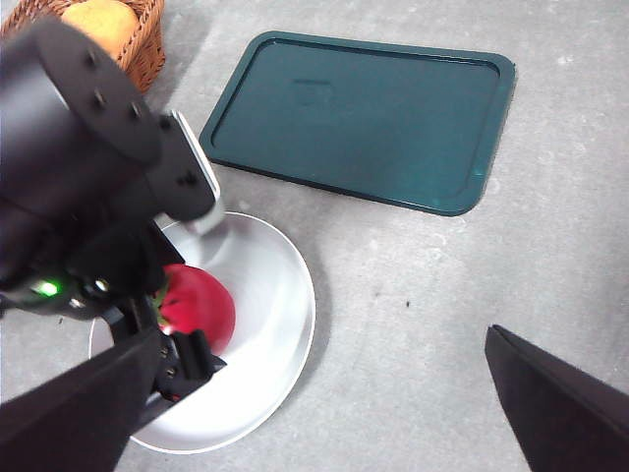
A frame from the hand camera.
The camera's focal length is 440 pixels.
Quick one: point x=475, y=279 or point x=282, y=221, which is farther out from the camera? point x=282, y=221
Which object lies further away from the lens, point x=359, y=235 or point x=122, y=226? point x=359, y=235
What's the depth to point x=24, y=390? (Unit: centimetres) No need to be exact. 37
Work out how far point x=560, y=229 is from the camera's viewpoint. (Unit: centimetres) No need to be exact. 33
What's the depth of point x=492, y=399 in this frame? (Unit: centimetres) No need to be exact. 29
